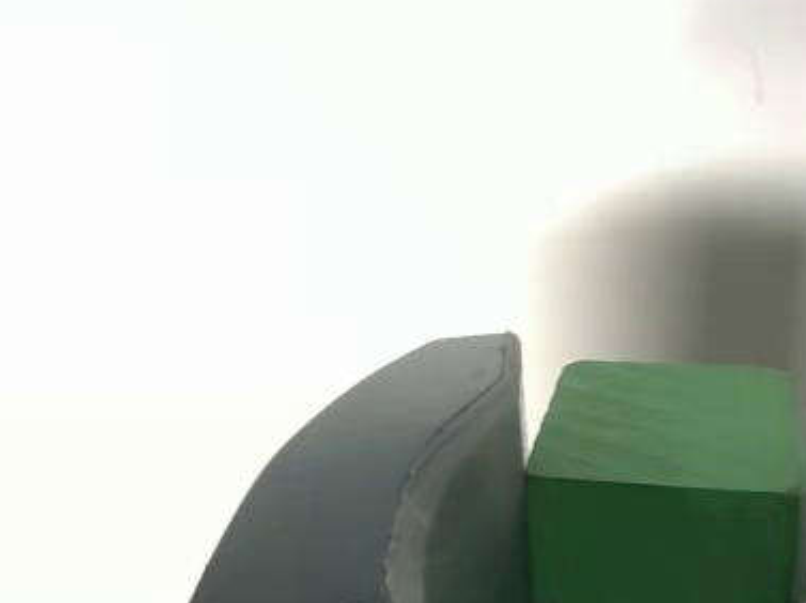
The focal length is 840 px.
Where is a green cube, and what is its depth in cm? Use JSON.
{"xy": [706, 567], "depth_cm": 11.5}
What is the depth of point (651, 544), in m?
0.12
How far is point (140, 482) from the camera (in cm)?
31.7
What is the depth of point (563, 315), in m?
0.25
